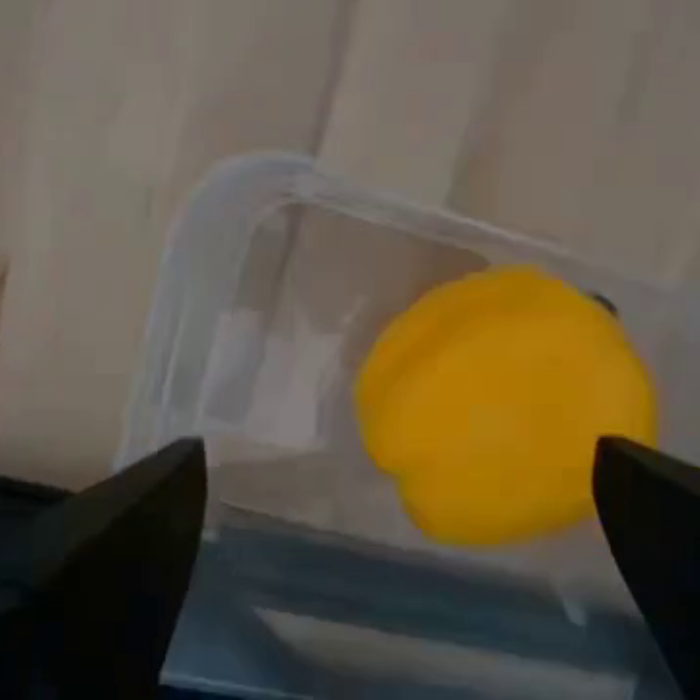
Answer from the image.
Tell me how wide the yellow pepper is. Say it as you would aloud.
Eight centimetres
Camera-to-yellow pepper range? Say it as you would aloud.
Seventeen centimetres
